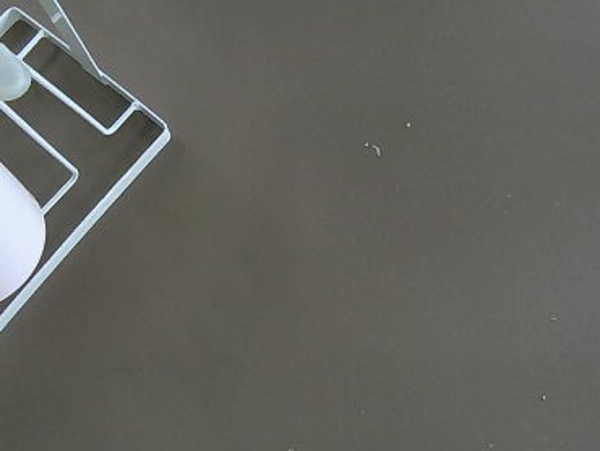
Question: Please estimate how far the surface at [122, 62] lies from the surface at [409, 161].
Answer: 19.1 cm

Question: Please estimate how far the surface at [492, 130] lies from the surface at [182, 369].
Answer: 23.8 cm

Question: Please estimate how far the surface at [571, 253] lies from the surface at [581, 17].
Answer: 15.7 cm

